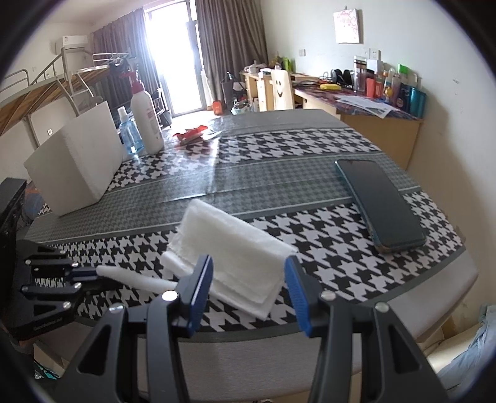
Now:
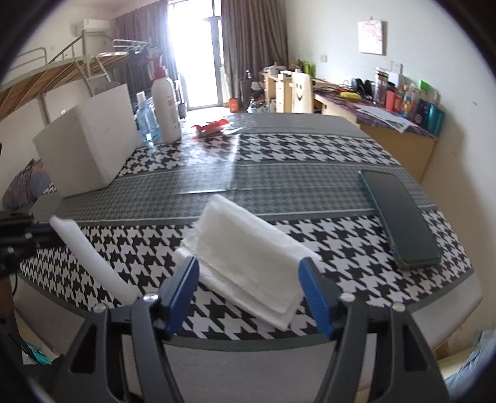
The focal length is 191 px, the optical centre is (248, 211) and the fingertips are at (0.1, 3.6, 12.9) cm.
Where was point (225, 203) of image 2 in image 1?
[203, 207]
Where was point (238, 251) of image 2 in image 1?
[216, 249]
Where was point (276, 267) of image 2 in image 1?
[252, 261]
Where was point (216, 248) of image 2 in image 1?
[198, 249]
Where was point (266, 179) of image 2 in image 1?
[244, 179]
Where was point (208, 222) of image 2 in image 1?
[188, 225]
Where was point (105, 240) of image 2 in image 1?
[100, 252]
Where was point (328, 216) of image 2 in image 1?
[304, 208]
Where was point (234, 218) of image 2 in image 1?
[212, 220]
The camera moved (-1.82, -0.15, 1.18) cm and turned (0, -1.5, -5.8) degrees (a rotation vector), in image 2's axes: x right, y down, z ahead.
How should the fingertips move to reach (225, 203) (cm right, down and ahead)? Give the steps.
Same point in image 1: (203, 207)
Lens distortion: too large to triangulate
Depth by eye ≈ 17.1 cm
Right of the camera = (x − centre x) × depth ÷ focal length = (225 − 248) × 17.1 ÷ 191 = -2.1 cm
Down from the camera = (y − centre y) × depth ÷ focal length = (203 − 211) × 17.1 ÷ 191 = -0.7 cm
From the fingertips = (right, down, depth) − fingertips = (-2.1, -0.7, 17.1) − (0.1, 3.6, 12.9) = (-2.2, -4.3, 4.2) cm
Between the fingers? no
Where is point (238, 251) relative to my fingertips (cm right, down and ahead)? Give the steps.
Same point in image 1: (216, 249)
Lens distortion: small
Corrected for the turn = (216, 249) rotated by (0, 1.5, 5.8) degrees = (217, 246)
Shift in x = 217 − 238 = -21 px
Pixels from centre = 217 − 248 = -31 px
Depth = (focal length × move right − pixels from centre × move ahead) ÷ shift = (191 × (-1.82) − (-31) × 1.18) ÷ (-21) = (-347.62 − (-36.58)) ÷ (-21) = -311.04 ÷ (-21) = 14.8 cm
Right of the camera = (x − centre x) × depth ÷ focal length = (238 − 248) × 14.8 ÷ 191 = -0.8 cm
Down from the camera = (y − centre y) × depth ÷ focal length = (251 − 211) × 14.8 ÷ 191 = 3.1 cm
From the fingertips = (right, down, depth) − fingertips = (-0.8, 3.1, 14.8) − (0.1, 3.6, 12.9) = (-0.9, -0.5, 1.9) cm
Between the fingers? no
